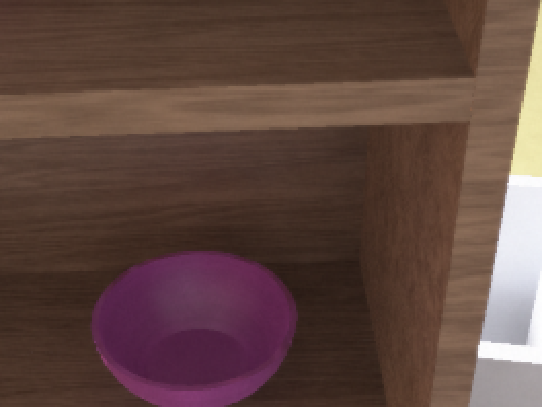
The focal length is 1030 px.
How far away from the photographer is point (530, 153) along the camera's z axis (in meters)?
2.642

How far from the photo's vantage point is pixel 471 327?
37.3cm

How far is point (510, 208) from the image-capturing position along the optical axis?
2.595 feet

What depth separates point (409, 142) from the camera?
42.4 centimetres
